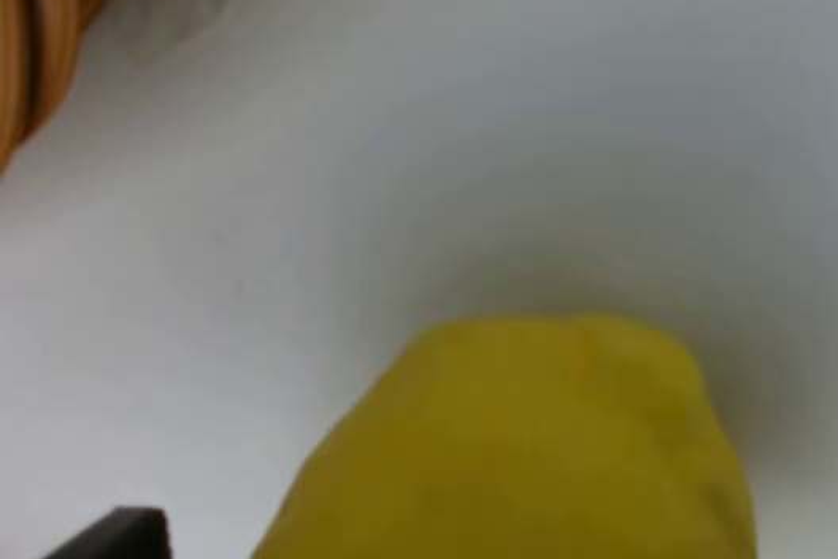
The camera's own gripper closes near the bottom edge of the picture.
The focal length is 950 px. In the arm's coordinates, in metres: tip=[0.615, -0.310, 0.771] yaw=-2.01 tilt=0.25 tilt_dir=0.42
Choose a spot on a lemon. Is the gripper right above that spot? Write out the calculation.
Lemon: at (510, 512)
Where the gripper would land: (544, 557)
Offset right in the image ≈ 0.000 m
Offset up in the image ≈ 0.014 m
Image right, in the arm's axes = (cos(yaw), sin(yaw)) = (cos(-2.01), sin(-2.01)) = (-0.425, -0.905)
Image up, in the arm's axes = (-sin(yaw), cos(yaw)) = (0.905, -0.425)
Move = offset right × image right + offset up × image up = 0.000 × (-0.425, -0.905) + 0.014 × (0.905, -0.425) = (0.013, -0.006) m
Goal = tip + move = (0.615, -0.310) + (0.013, -0.006) = (0.628, -0.316) m
Distance to move = √(0.013² + (-0.006)²) = 0.014 m
Lined up (within 0.02 m)? 0.014 < 0.02, so yes
